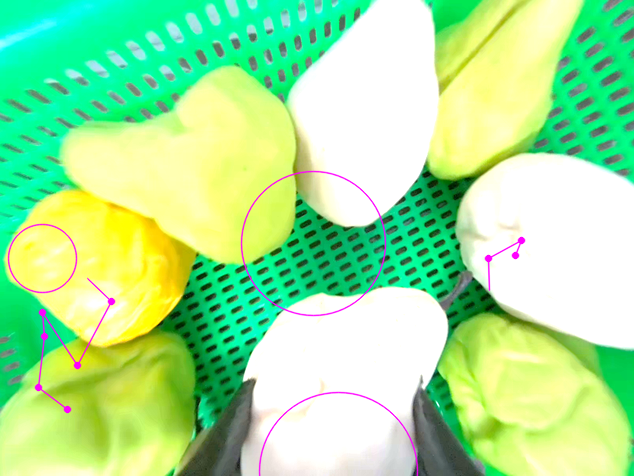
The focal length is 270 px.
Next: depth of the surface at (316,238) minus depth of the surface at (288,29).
5.8 cm
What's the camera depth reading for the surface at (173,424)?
11.8 cm
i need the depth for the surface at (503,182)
11.6 cm
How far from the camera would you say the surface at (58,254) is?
9.9 cm
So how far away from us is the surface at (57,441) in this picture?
9.8 cm
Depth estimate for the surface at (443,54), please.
11.5 cm
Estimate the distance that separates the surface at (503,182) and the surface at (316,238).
9.9 cm
